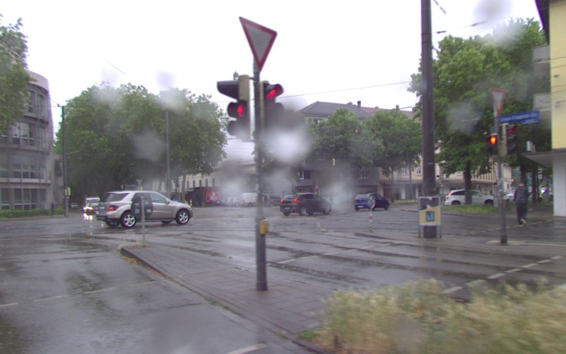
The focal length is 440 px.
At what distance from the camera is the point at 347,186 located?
68.9m

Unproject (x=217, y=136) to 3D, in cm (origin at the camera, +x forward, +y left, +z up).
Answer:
(7179, 1034, 618)

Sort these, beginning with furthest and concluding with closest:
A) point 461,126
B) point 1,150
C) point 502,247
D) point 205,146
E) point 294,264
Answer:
point 205,146 → point 1,150 → point 461,126 → point 502,247 → point 294,264

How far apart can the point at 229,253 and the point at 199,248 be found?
1.66 m

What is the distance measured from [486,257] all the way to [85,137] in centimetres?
7424

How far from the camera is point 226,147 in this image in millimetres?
75014

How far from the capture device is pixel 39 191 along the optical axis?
58646mm

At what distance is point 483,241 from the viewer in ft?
40.6

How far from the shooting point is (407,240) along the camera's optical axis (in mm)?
12868

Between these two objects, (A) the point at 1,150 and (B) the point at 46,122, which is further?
(B) the point at 46,122

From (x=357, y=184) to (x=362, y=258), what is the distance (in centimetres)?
6761

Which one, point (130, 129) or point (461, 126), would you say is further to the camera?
point (130, 129)

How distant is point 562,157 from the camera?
22.3m

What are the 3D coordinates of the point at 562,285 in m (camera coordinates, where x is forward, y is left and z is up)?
(21.92, -14.42, -5.43)

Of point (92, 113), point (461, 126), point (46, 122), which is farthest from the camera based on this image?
point (92, 113)

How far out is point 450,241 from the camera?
39.9ft

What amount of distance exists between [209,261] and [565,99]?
21166mm

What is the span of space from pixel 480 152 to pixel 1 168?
175 ft

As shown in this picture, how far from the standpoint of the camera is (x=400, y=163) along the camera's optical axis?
6950 cm

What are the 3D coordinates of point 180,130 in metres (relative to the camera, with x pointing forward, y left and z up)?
(69.01, 15.56, 6.93)

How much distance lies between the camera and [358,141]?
6552cm

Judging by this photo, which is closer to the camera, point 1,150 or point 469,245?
point 469,245

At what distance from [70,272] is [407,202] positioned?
2763 inches
